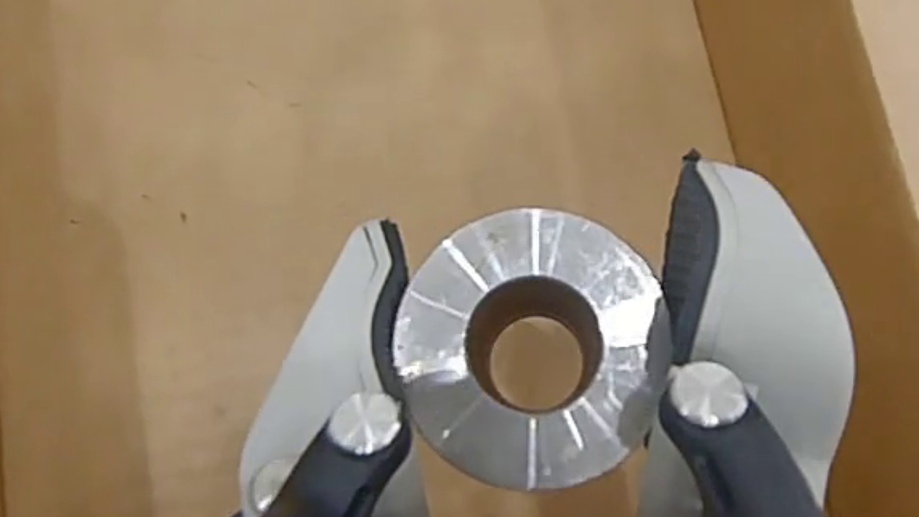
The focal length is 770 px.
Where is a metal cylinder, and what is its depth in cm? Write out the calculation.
Pixel: (515, 265)
Endpoints: (486, 480), (574, 215)
Apparent size = sqrt((574 - 486)^2 + (480 - 215)^2) = 279 px
True size: about 4.0 cm
Distance from the camera = focal length * true size / apparent size = 770 * 4.0 / 279 = 11.0 cm
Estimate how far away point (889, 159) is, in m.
0.15
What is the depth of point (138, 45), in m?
0.21
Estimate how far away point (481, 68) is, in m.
0.22
